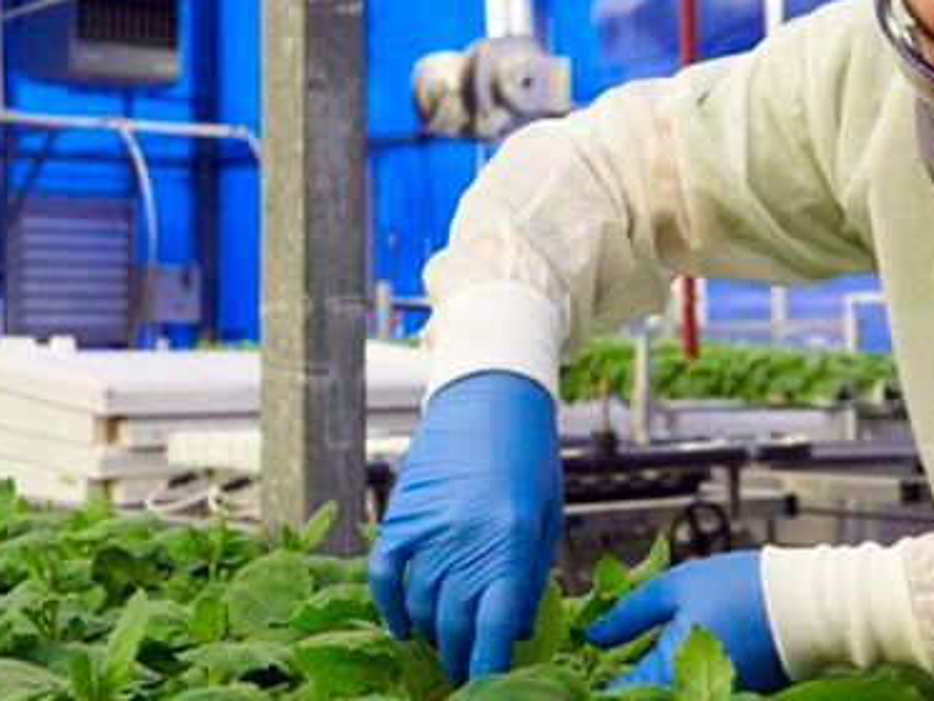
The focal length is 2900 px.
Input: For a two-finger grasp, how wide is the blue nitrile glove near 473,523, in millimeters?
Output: It measures about 101 mm.
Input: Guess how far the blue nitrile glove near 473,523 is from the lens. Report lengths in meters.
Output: About 1.694 m.
